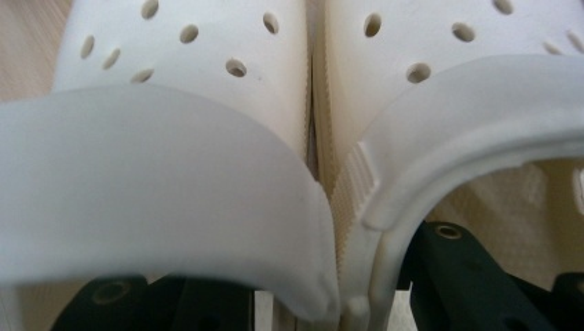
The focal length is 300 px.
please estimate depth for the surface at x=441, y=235 72 millimeters
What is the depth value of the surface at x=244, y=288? 57 millimeters
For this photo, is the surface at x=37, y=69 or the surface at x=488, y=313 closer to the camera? The surface at x=488, y=313
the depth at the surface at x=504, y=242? 135 millimeters
